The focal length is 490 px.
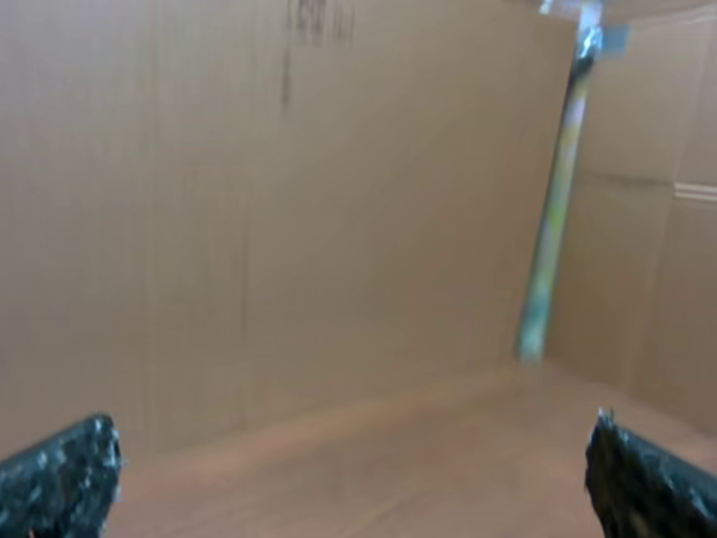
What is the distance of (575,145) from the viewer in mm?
1052

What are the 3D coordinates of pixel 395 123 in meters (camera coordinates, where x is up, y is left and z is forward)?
(0.242, -0.061, 0.807)

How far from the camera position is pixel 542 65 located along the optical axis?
0.97 metres

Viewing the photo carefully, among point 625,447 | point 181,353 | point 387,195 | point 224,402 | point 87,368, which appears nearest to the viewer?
point 625,447

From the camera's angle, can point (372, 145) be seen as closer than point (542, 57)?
Yes

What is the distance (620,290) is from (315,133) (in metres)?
0.71

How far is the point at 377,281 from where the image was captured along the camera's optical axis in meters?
0.87

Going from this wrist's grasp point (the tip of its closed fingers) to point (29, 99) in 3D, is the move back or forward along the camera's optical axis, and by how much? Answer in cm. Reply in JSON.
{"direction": "forward", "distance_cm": 43.4}

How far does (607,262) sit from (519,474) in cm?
51.8

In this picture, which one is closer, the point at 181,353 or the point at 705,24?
the point at 181,353

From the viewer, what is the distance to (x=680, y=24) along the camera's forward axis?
86.7 centimetres

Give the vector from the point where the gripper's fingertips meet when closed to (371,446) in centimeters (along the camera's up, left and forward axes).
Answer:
(-24.9, -2.1, 67.9)

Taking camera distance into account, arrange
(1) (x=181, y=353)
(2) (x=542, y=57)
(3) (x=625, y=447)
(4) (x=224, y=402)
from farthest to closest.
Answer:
(2) (x=542, y=57) → (4) (x=224, y=402) → (1) (x=181, y=353) → (3) (x=625, y=447)

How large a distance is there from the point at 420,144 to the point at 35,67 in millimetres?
562

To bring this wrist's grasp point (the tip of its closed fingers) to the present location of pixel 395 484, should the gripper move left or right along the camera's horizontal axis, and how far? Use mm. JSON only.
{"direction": "right", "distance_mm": 53}

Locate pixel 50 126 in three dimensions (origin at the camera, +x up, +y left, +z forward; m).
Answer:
(0.162, 0.351, 0.547)

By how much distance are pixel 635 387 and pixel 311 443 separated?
0.69 metres

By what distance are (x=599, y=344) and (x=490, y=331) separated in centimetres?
23.5

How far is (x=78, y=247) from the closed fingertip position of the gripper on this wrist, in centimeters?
60.9

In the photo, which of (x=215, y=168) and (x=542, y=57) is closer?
(x=215, y=168)

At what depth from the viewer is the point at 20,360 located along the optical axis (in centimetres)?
58.9

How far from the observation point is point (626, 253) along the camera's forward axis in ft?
3.24

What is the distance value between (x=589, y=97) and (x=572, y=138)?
0.282 feet

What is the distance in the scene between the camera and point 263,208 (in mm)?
717

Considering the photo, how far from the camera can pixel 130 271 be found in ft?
2.09

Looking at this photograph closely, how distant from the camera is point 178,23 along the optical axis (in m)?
0.59

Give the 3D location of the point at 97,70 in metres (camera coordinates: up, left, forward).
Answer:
(0.229, 0.302, 0.558)
